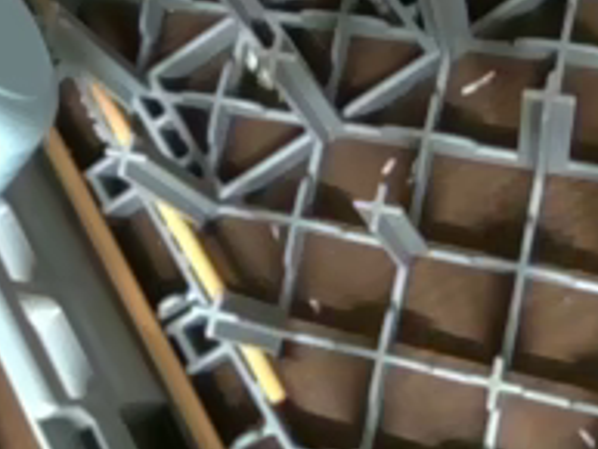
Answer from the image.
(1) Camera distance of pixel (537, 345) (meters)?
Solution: Close to 0.344 meters.
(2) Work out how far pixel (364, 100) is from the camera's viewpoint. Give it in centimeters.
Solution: Roughly 35.5 centimeters from the viewpoint.
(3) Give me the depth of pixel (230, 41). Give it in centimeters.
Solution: The camera is 37.5 centimeters from pixel (230, 41).
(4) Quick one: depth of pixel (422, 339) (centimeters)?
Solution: That's 35.3 centimeters.
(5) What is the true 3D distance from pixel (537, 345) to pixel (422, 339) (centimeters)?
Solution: approx 3.7 centimeters
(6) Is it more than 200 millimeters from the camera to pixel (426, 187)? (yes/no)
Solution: Yes
